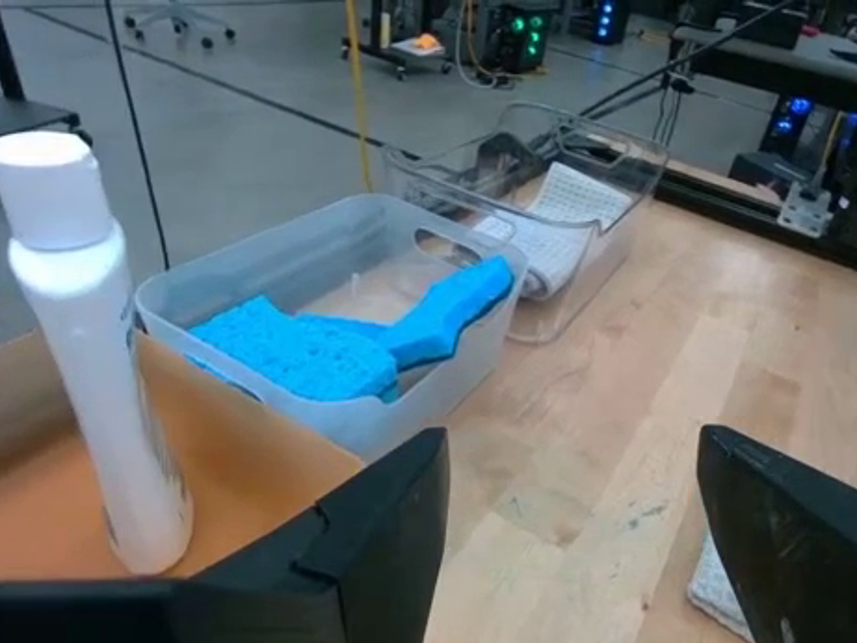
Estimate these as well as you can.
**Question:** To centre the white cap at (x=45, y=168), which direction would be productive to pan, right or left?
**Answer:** left

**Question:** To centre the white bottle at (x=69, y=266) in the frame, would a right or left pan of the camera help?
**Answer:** left

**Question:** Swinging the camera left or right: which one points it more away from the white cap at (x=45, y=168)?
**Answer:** right

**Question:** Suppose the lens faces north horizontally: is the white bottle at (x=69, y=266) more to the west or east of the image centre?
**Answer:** west

